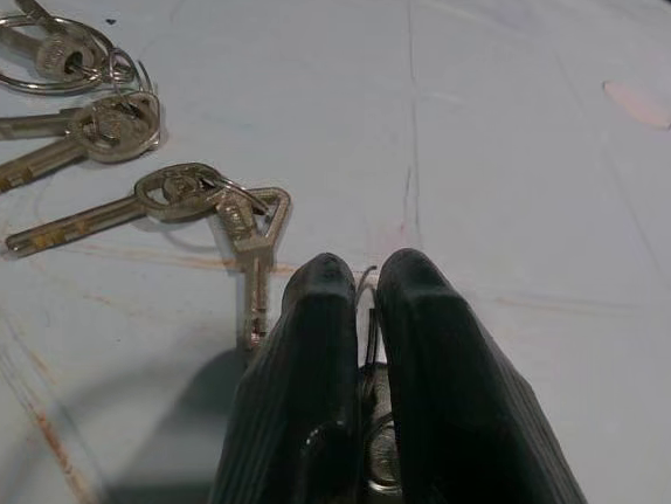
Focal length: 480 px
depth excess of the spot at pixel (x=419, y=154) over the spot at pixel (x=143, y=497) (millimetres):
87
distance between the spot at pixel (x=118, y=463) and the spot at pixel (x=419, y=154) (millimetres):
136
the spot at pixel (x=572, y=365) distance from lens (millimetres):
139
